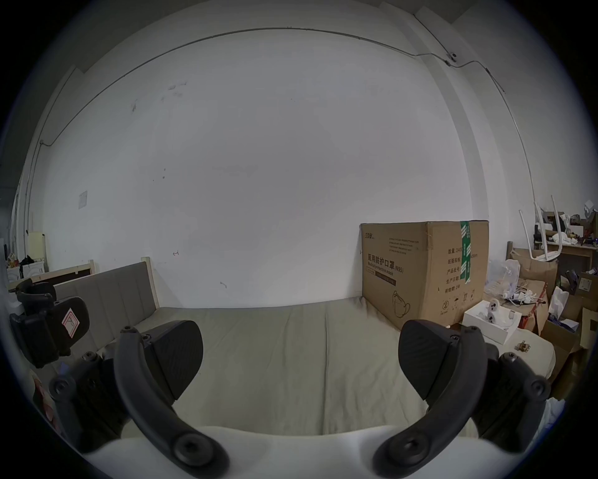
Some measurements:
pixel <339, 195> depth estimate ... 1.10 m
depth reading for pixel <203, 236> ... 1.03 m
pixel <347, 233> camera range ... 1.12 m
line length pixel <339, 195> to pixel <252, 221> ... 0.57 m
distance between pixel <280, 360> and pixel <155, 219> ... 1.20 m
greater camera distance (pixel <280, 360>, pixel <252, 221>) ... Pixel <252, 221>
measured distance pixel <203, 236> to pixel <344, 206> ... 0.93 m
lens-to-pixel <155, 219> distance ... 0.98 m
